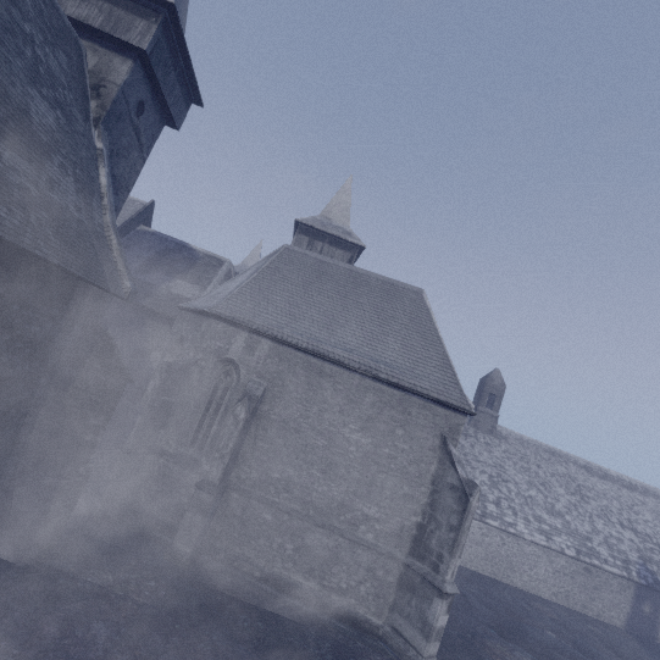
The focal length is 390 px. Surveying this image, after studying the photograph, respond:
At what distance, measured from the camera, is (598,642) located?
2036 centimetres

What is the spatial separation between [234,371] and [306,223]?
11659mm

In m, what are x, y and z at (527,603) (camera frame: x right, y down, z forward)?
(10.63, 14.77, 21.89)

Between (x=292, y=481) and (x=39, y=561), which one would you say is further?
(x=292, y=481)

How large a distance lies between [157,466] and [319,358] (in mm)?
6844

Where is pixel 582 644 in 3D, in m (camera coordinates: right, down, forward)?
(11.79, 14.75, 19.15)

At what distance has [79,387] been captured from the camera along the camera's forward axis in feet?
33.4

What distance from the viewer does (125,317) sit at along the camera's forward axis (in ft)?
62.4

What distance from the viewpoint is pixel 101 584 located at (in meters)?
9.68

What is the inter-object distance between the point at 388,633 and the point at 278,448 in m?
6.38

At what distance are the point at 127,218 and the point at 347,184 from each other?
1373 centimetres

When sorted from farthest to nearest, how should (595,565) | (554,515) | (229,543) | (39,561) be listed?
(554,515) > (595,565) > (229,543) > (39,561)

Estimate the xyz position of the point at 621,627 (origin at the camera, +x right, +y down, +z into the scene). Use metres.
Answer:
(17.26, 17.68, 24.35)

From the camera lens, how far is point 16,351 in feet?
26.0

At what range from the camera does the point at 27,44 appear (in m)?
8.06

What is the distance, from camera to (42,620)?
7942 mm

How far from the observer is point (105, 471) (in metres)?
12.7

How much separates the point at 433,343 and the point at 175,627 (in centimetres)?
1192

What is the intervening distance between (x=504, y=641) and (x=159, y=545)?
14004 millimetres

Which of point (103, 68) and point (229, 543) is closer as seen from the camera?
point (103, 68)

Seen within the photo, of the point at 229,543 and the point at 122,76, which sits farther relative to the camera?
the point at 229,543

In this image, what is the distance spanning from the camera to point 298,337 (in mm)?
14373

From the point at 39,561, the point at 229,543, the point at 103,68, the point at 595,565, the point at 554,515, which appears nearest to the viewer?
the point at 39,561
